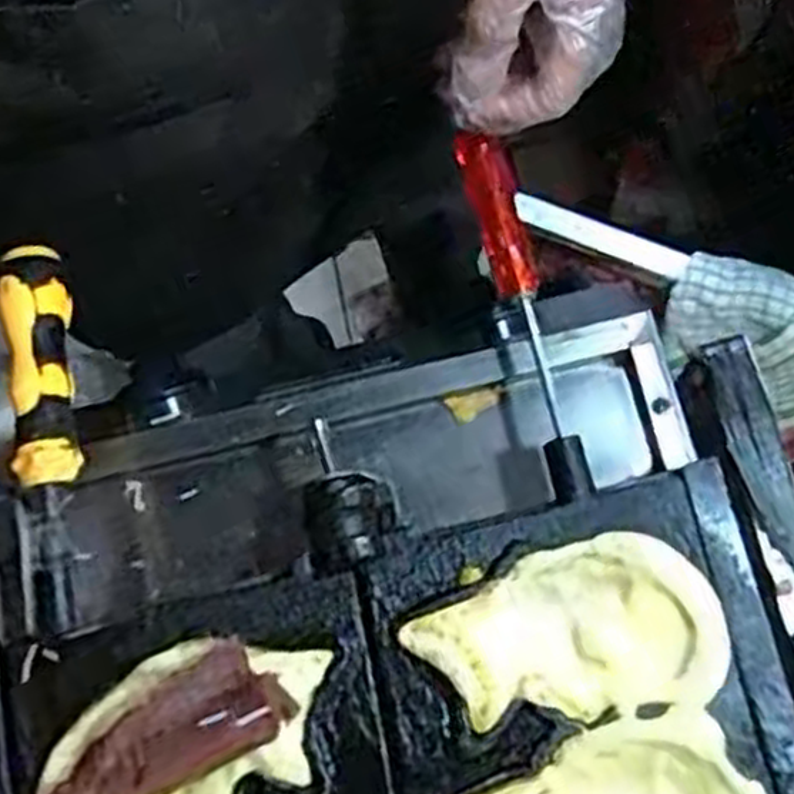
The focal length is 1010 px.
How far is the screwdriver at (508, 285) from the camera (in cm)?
52.3
